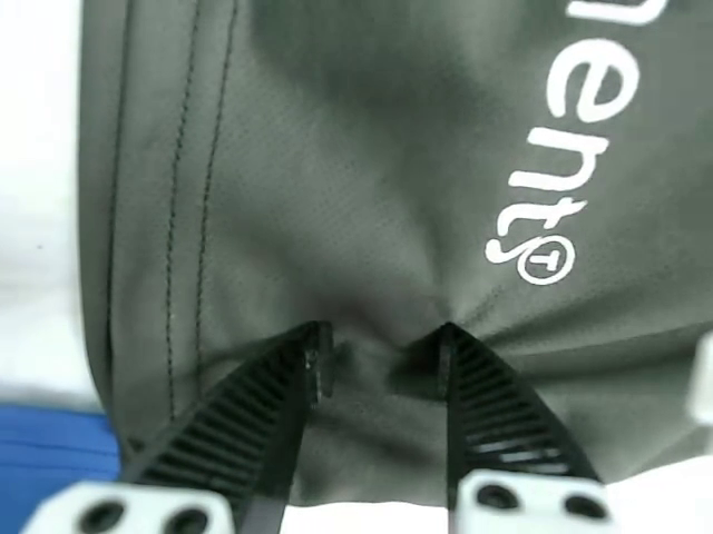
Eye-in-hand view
Relative to the camera, is the surface at (422, 237) farther off than the surface at (143, 32)? Return a boolean.
Answer:
True
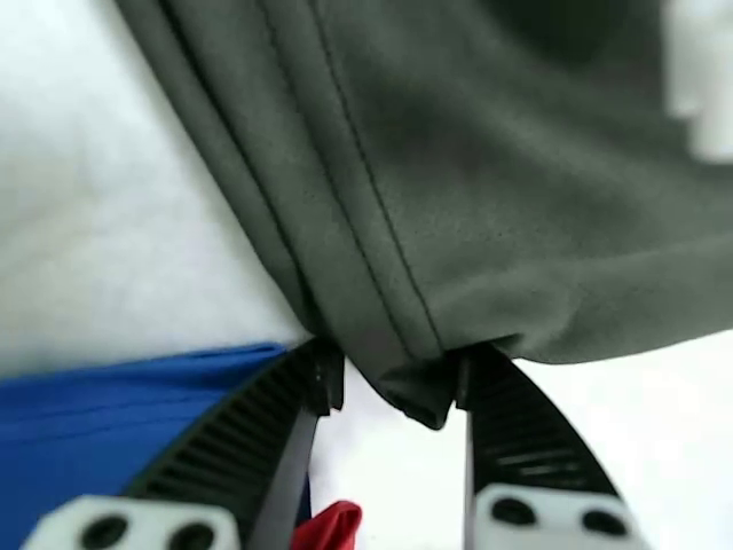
Relative to the camera, is the surface at (580, 464) farther off than the surface at (394, 489)? Return a boolean.
Answer:
False
